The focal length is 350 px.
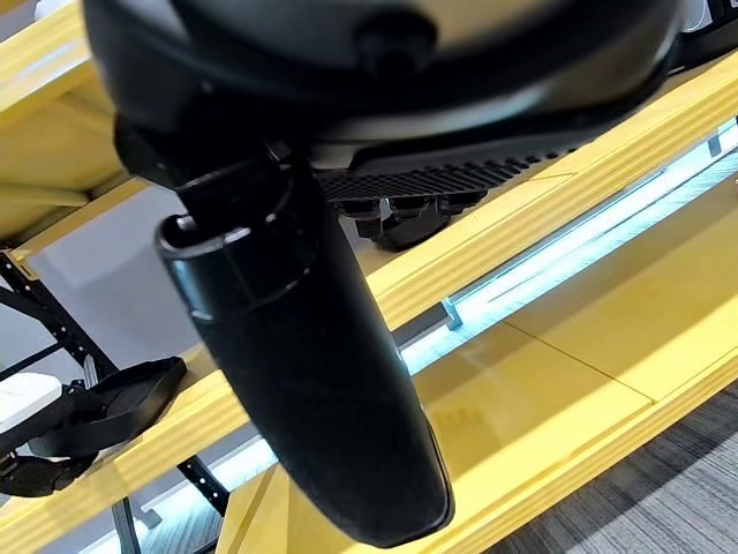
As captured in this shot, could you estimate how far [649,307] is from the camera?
0.666 meters

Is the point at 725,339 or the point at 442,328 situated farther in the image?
the point at 442,328

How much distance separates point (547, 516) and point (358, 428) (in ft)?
2.406

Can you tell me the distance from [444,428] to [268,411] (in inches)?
26.21

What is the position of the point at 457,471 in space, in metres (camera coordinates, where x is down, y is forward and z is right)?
(0.305, 0.574, 0.148)

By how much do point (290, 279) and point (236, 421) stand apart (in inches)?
16.03

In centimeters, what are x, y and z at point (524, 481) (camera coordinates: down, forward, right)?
(28.2, 50.2, 22.6)

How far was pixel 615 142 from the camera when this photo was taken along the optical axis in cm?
42.0

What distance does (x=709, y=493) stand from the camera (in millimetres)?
515

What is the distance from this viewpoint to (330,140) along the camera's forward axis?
60 mm

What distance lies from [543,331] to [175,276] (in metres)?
0.824

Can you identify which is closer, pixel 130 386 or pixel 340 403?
pixel 340 403

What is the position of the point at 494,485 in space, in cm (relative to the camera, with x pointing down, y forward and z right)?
(29.8, 52.0, 18.9)

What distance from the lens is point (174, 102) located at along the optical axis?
0.052m

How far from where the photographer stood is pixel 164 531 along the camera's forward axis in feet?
3.847

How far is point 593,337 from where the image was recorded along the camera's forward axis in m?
0.672

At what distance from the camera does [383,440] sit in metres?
0.084

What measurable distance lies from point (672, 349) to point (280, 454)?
0.709m

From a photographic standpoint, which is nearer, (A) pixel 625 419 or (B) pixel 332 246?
(B) pixel 332 246

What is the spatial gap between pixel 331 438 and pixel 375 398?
1.3cm

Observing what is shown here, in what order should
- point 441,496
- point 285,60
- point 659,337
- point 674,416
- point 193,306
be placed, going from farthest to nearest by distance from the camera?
1. point 659,337
2. point 674,416
3. point 441,496
4. point 193,306
5. point 285,60

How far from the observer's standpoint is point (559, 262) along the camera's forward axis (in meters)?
1.196

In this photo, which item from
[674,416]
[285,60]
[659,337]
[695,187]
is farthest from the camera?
[695,187]
